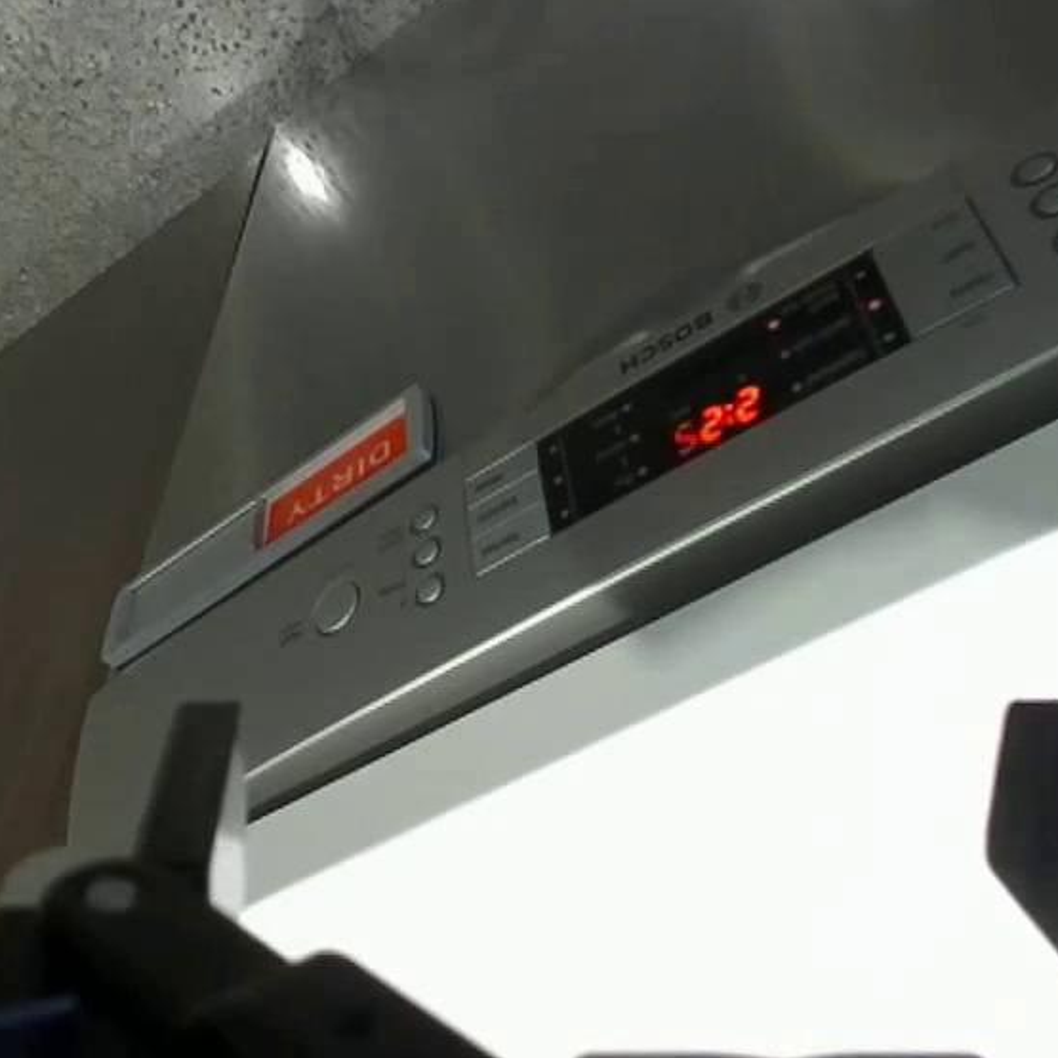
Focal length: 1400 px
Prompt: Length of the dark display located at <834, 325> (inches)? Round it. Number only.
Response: 5

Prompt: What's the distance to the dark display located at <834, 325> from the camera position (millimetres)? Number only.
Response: 411

